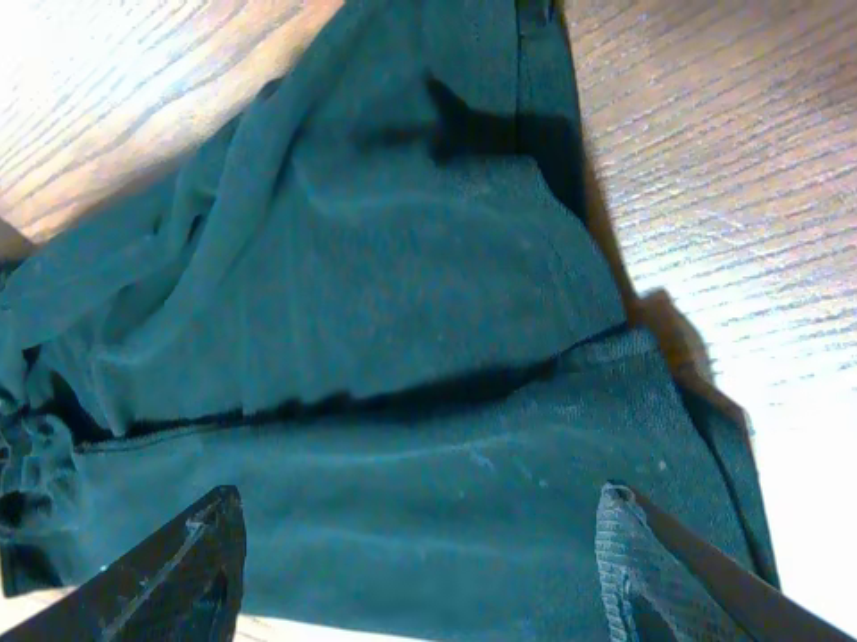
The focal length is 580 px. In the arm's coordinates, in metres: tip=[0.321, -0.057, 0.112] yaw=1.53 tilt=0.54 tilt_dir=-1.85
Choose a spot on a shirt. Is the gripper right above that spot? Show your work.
Shirt: pixel (388, 304)
Going straight down, the gripper lands at: (595, 333)
Gap right in the image ~ -0.078 m
Gap up in the image ~ -0.001 m
Image right, in the arm's axes = (cos(yaw), sin(yaw)) = (cos(1.53), sin(1.53)) = (0.041, 0.999)
Image up, in the arm's axes = (-sin(yaw), cos(yaw)) = (-0.999, 0.041)
Move = gap right * image right + gap up * image up = -0.078 * (0.041, 0.999) + (-0.001) * (-0.999, 0.041) = (-0.002, -0.078) m
Goal = tip + move = (0.321, -0.057) + (-0.002, -0.078) = (0.319, -0.135) m
Length of the move = sqrt((-0.002)**2 + (-0.078)**2) = 0.078 m
Lined up (within 0.02 m)? 0.078 >= 0.02, so no
